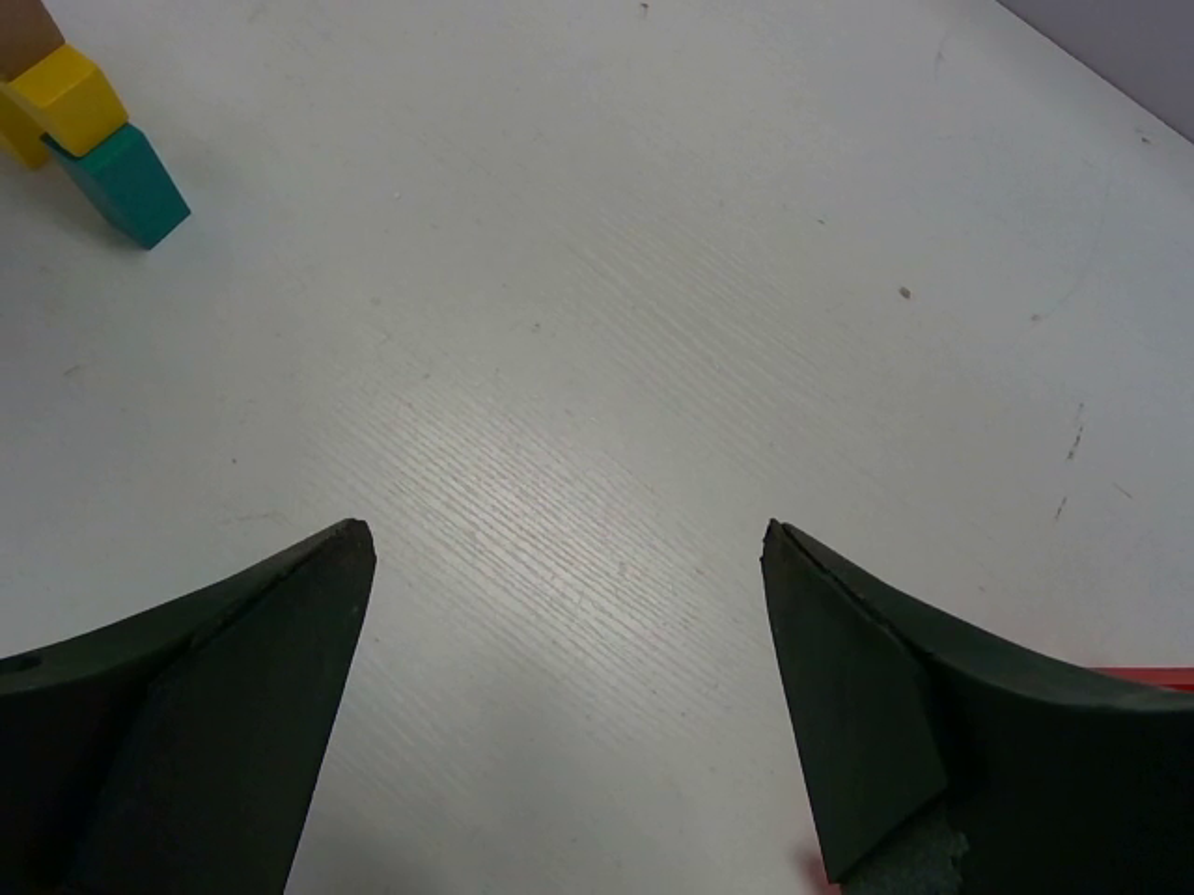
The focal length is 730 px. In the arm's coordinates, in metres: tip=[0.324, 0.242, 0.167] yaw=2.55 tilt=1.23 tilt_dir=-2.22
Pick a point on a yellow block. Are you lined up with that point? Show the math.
Yellow block: at (64, 92)
Where the gripper would land if lowered vertically: (520, 623)
Error right in the picture ~ -0.165 m
Error up in the picture ~ 0.161 m
Picture right, in the arm's axes = (cos(yaw), sin(yaw)) = (cos(2.55), sin(2.55)) = (-0.830, 0.558)
Picture up, in the arm's axes = (-sin(yaw), cos(yaw)) = (-0.558, -0.830)
Move = error right * picture right + error up * picture up = -0.165 * (-0.830, 0.558) + 0.161 * (-0.558, -0.830) = (0.047, -0.226) m
Target = tip + move = (0.324, 0.242) + (0.047, -0.226) = (0.371, 0.016) m
Distance to move = sqrt(0.047**2 + (-0.226)**2) = 0.231 m
Lined up (within 0.02 m)? 0.231 >= 0.02, so no
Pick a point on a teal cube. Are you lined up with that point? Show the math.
Teal cube: at (122, 176)
Where the gripper would land if lowered vertically: (520, 623)
Error right in the picture ~ -0.161 m
Error up in the picture ~ 0.157 m
Picture right, in the arm's axes = (cos(yaw), sin(yaw)) = (cos(2.55), sin(2.55)) = (-0.830, 0.558)
Picture up, in the arm's axes = (-sin(yaw), cos(yaw)) = (-0.558, -0.830)
Move = error right * picture right + error up * picture up = -0.161 * (-0.830, 0.558) + 0.157 * (-0.558, -0.830) = (0.046, -0.220) m
Target = tip + move = (0.324, 0.242) + (0.046, -0.220) = (0.370, 0.022) m
Distance to move = sqrt(0.046**2 + (-0.220)**2) = 0.225 m
Lined up (within 0.02 m)? 0.225 >= 0.02, so no
